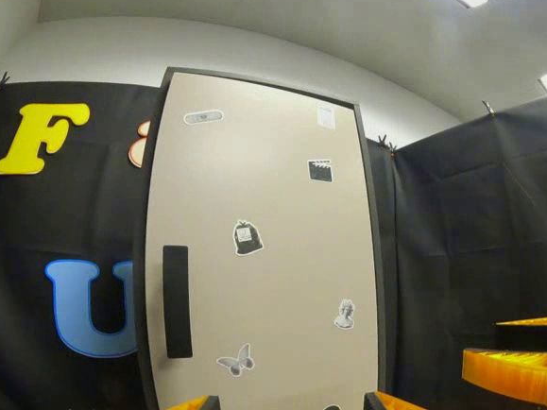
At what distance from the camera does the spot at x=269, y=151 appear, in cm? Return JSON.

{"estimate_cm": 50.2}

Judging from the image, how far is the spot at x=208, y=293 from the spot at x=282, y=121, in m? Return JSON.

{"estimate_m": 0.361}

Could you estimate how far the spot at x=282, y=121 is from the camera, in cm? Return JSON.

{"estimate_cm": 53.8}

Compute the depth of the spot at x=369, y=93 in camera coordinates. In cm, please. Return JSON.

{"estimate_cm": 183.0}

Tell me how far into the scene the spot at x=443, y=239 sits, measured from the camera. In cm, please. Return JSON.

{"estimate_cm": 118.0}

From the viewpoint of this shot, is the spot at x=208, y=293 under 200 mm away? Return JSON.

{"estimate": false}

